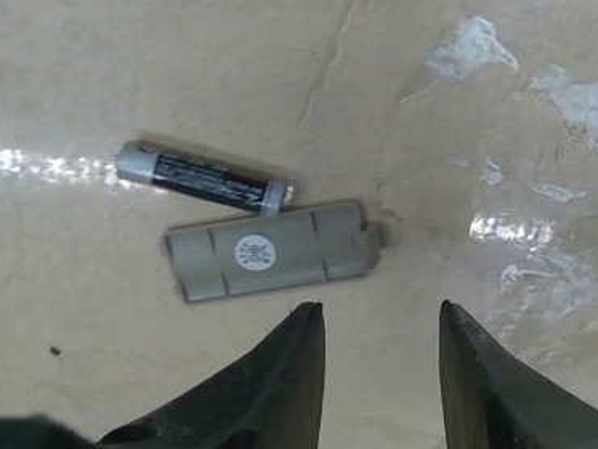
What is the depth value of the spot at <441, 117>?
It's 16.1 cm away.

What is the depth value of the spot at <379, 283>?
It's 18.2 cm away.

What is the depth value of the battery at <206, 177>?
It's 16.8 cm away.

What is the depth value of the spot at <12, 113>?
It's 17.5 cm away.

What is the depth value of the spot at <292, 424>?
It's 9.6 cm away.

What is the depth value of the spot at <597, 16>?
It's 14.7 cm away.

